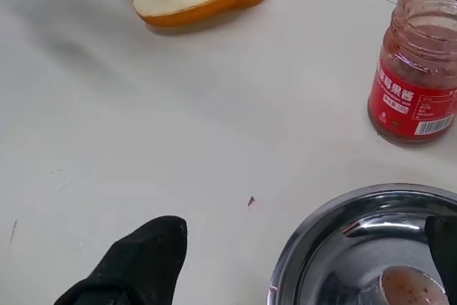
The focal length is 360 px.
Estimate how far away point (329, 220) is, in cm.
19.9
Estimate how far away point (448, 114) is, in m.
0.221
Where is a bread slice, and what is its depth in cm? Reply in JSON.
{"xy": [166, 3], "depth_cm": 31.4}
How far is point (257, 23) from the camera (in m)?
0.323
